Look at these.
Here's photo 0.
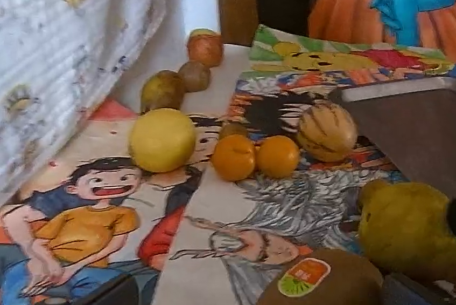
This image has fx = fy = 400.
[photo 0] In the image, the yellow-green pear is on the right.
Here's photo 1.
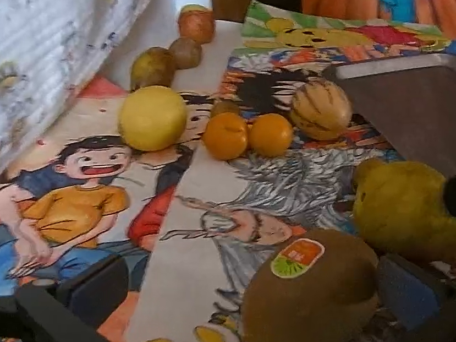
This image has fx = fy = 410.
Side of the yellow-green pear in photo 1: right.
